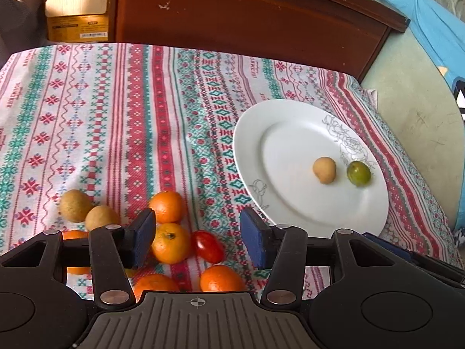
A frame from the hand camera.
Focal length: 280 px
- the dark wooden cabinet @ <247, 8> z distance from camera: 14 in
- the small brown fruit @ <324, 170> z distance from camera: 11 in
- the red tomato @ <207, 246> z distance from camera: 8 in
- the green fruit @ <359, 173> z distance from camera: 11 in
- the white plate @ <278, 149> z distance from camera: 12 in
